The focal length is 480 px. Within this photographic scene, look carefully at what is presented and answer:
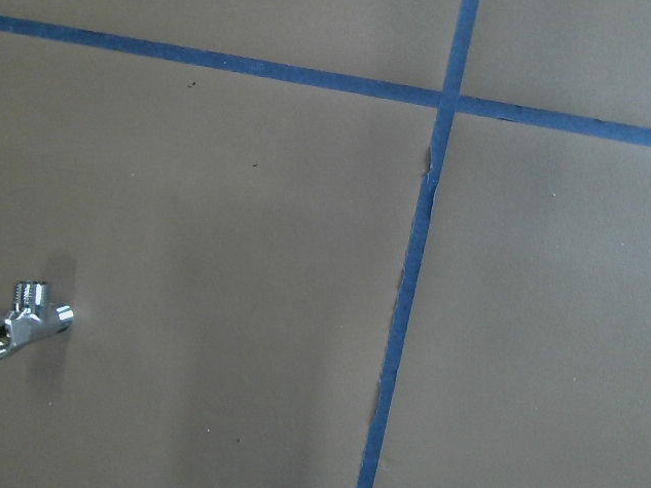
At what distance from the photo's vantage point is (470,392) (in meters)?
0.30

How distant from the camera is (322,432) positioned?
0.31m

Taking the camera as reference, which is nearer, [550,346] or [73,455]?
[550,346]

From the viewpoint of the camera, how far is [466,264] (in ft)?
0.96

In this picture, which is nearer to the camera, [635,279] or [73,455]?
[635,279]

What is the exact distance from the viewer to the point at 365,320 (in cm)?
30.1

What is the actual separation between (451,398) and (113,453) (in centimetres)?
22.7

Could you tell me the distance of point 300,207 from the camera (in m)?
0.30

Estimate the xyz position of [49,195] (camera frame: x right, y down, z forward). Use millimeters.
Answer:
(-183, -32, 316)

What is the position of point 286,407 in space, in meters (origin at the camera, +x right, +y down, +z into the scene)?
(-0.025, 0.106, 0.308)

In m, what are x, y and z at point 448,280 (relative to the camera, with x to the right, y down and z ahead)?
(0.077, 0.023, 0.295)

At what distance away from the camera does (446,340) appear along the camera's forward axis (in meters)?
0.30

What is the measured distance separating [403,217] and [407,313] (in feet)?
0.20

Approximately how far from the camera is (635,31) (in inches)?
10.95

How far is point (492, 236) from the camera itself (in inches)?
11.47

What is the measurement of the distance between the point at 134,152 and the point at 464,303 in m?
0.23

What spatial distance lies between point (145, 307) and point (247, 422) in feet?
0.33

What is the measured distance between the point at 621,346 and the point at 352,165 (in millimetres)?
198

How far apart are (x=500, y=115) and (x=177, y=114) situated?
0.662 feet

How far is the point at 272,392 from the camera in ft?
1.01

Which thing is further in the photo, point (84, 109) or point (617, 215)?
point (84, 109)
